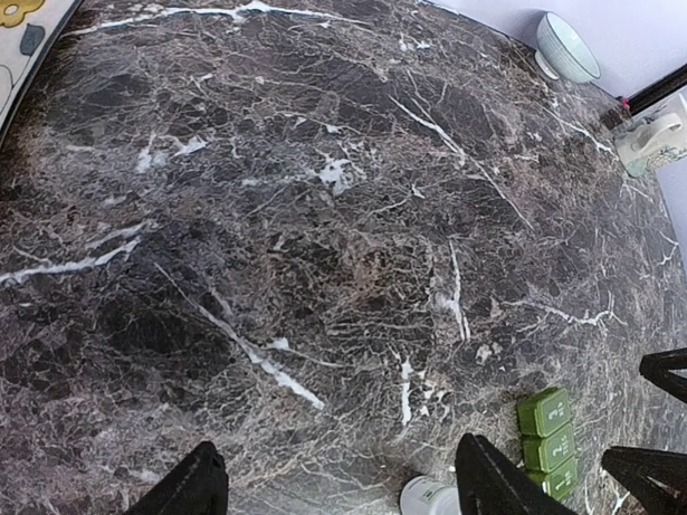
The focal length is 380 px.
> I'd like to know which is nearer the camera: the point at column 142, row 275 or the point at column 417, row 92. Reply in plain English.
Comparing the point at column 142, row 275 and the point at column 417, row 92, the smaller distance from the camera belongs to the point at column 142, row 275.
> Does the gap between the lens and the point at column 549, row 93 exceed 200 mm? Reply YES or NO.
YES
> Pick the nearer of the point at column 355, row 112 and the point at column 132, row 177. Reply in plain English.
Of the point at column 355, row 112 and the point at column 132, row 177, the shallower in depth is the point at column 132, row 177.
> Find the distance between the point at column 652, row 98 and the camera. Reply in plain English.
By my estimate, the point at column 652, row 98 is 588 mm from the camera.
